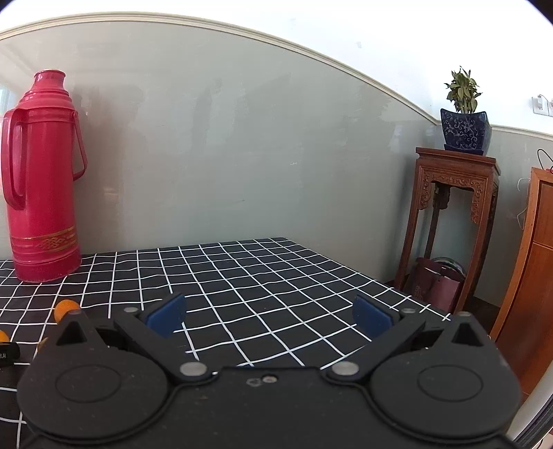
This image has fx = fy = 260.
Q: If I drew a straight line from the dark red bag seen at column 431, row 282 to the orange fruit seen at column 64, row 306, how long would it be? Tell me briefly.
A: That's roughly 98.2 centimetres.
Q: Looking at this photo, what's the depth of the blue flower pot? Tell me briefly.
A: It's roughly 64.0 centimetres from the lens.
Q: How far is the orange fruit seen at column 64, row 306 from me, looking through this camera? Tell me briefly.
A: About 21.2 centimetres from the camera.
